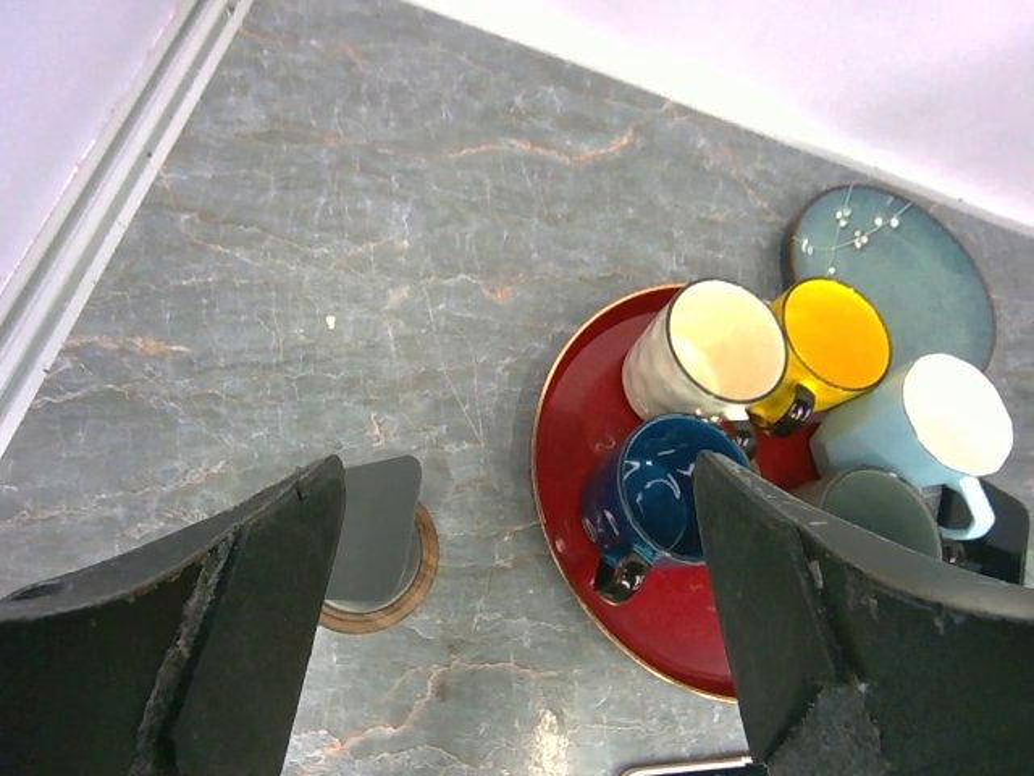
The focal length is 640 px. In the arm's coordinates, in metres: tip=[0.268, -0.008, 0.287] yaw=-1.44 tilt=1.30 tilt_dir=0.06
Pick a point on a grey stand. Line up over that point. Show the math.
Grey stand: pixel (375, 569)
Where the gripper would land: (414, 592)
Offset right in the image ≈ -0.026 m
Offset up in the image ≈ -0.002 m
Image right, in the arm's axes = (cos(yaw), sin(yaw)) = (cos(-1.44), sin(-1.44)) = (0.130, -0.991)
Image up, in the arm's axes = (-sin(yaw), cos(yaw)) = (0.991, 0.130)
Move = offset right · image right + offset up · image up = -0.026 · (0.130, -0.991) + (-0.002) · (0.991, 0.130) = (-0.005, 0.026) m
Target = tip + move = (0.268, -0.008) + (-0.005, 0.026) = (0.263, 0.018) m
Length of the move = √((-0.005)² + 0.026²) = 0.026 m
Lined up before moving (within 0.02 m)? 0.026 ≥ 0.02, so no
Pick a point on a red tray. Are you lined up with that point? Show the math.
Red tray: pixel (666, 629)
Where the gripper would land: (414, 592)
Offset right in the image ≈ 0.168 m
Offset up in the image ≈ -0.018 m
Image right, in the arm's axes = (cos(yaw), sin(yaw)) = (cos(-1.44), sin(-1.44)) = (0.130, -0.991)
Image up, in the arm's axes = (-sin(yaw), cos(yaw)) = (0.991, 0.130)
Move = offset right · image right + offset up · image up = 0.168 · (0.130, -0.991) + (-0.018) · (0.991, 0.130) = (0.004, -0.169) m
Target = tip + move = (0.268, -0.008) + (0.004, -0.169) = (0.272, -0.177) m
Length of the move = √(0.004² + (-0.169)²) = 0.169 m
Lined up (within 0.02 m)? 0.169 ≥ 0.02, so no
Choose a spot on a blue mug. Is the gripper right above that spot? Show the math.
Blue mug: pixel (663, 453)
Where the gripper would land: (414, 592)
Offset right in the image ≈ 0.155 m
Offset up in the image ≈ 0.091 m
Image right, in the arm's axes = (cos(yaw), sin(yaw)) = (cos(-1.44), sin(-1.44)) = (0.130, -0.991)
Image up, in the arm's axes = (-sin(yaw), cos(yaw)) = (0.991, 0.130)
Move = offset right · image right + offset up · image up = 0.155 · (0.130, -0.991) + 0.091 · (0.991, 0.130) = (0.110, -0.142) m
Target = tip + move = (0.268, -0.008) + (0.110, -0.142) = (0.378, -0.150) m
Length of the move = √(0.110² + (-0.142)²) = 0.180 m
Lined up (within 0.02 m)? 0.180 ≥ 0.02, so no
